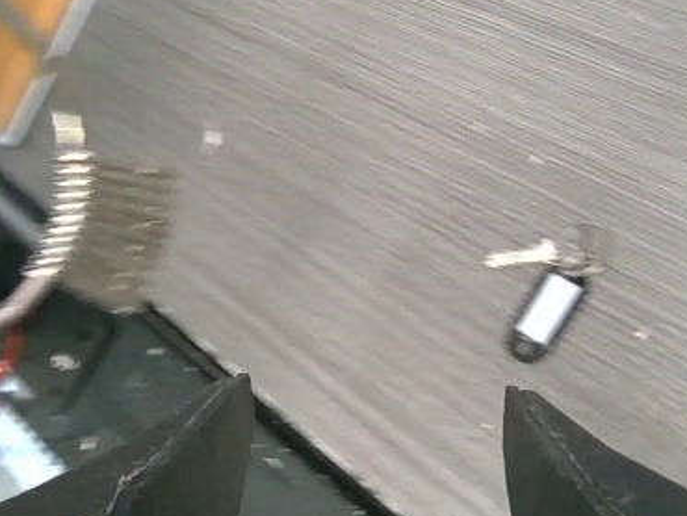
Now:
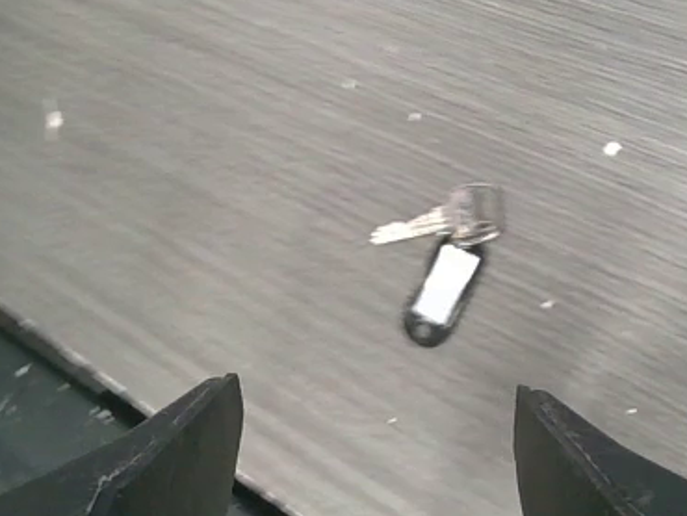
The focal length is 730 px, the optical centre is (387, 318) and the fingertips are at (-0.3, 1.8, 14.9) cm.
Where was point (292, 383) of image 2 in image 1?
[398, 384]
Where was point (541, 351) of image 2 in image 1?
[631, 376]
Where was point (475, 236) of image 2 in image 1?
[580, 268]
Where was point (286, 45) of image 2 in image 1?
[425, 90]
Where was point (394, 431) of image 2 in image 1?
[488, 436]
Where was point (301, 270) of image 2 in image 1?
[417, 284]
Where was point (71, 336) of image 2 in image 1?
[202, 325]
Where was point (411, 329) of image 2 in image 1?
[512, 345]
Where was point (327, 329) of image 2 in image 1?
[435, 339]
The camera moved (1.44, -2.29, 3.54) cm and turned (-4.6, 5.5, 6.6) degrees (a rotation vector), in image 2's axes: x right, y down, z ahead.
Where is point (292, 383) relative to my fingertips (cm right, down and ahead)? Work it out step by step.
Same point in image 1: (398, 384)
Lens distortion: small
Without the rotation = (398, 384) rotated by (4.6, -5.5, -6.6) degrees = (332, 328)
Disparity in y = 328 - 383 = -55 px
Pixels from centre = 328 - 318 = 10 px
Depth = (focal length * move down - pixels from centre * move ahead) / disparity = (730 * (-2.29) - 10 * 3.54) / (-55) = (-1671.7 - 35.4) / (-55) = -1707.1 / (-55) = 31.0 cm
Right of the camera = (x - centre x) * depth / focal length = (292 - 387) * 31.0 / 730 = -4.0 cm
Down from the camera = (y - centre y) * depth / focal length = (383 - 318) * 31.0 / 730 = 2.8 cm
From the fingertips = (right, down, depth) - fingertips = (-4.0, 2.8, 31.0) - (-0.3, 1.8, 14.9) = (-3.7, 1.0, 16.1) cm
Between the fingers? no
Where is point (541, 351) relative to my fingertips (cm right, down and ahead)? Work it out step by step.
Same point in image 1: (631, 376)
Lens distortion: small
Without the rotation = (631, 376) rotated by (4.6, -5.5, -6.6) degrees = (557, 293)
Disparity in y = 293 - 351 = -58 px
Pixels from centre = 293 - 318 = -25 px
Depth = (focal length * move down - pixels from centre * move ahead) / disparity = (730 * (-2.29) - (-25) * 3.54) / (-58) = (-1671.7 - (-88.5)) / (-58) = -1583.2 / (-58) = 27.3 cm
Right of the camera = (x - centre x) * depth / focal length = (541 - 387) * 27.3 / 730 = 5.8 cm
Down from the camera = (y - centre y) * depth / focal length = (351 - 318) * 27.3 / 730 = 1.2 cm
From the fingertips = (right, down, depth) - fingertips = (5.8, 1.2, 27.3) - (-0.3, 1.8, 14.9) = (6.1, -0.6, 12.4) cm
Between the fingers? no
